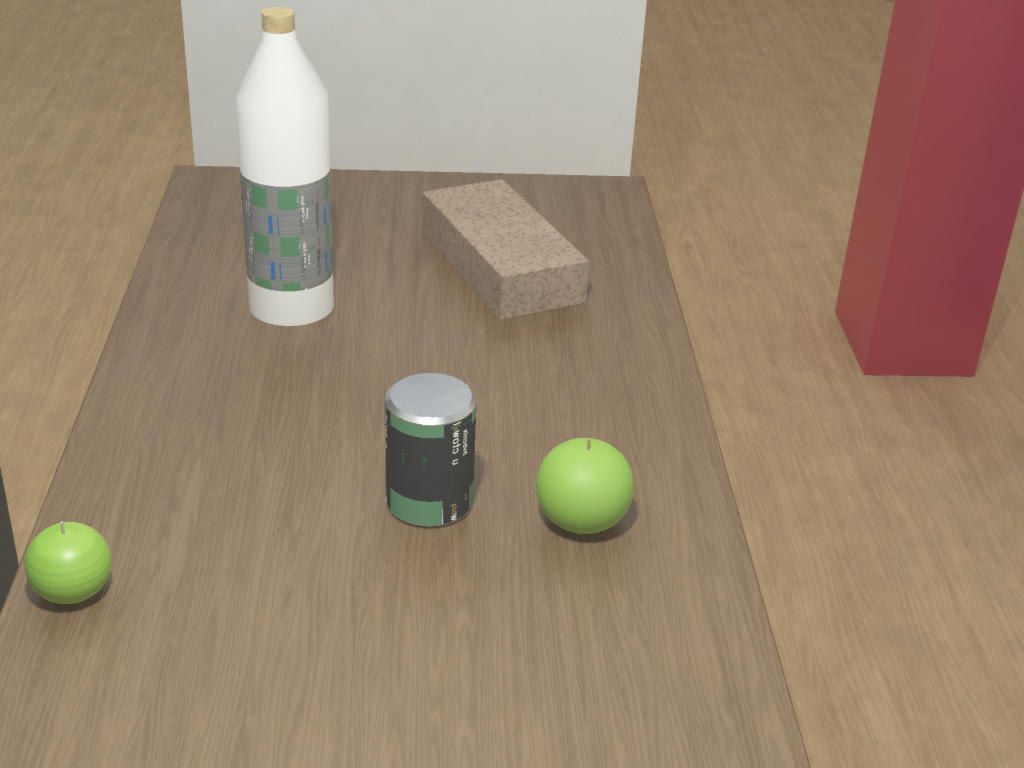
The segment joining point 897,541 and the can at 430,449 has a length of 4 feet.
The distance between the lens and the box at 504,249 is 5 feet.
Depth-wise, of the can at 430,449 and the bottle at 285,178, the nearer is the can.
